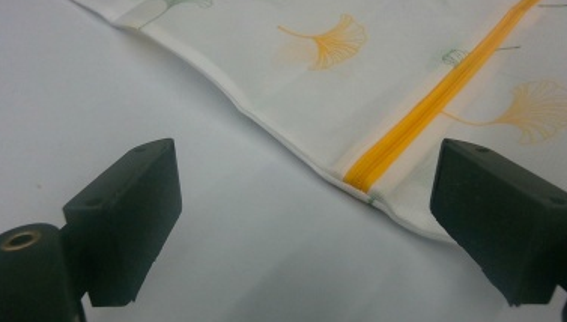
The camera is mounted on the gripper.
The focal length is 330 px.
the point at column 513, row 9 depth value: 24.1 centimetres.
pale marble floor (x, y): Not in the image.
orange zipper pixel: column 430, row 106
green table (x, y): No green table visible.
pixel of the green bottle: Green bottle not found.
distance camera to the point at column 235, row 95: 18.9 centimetres.
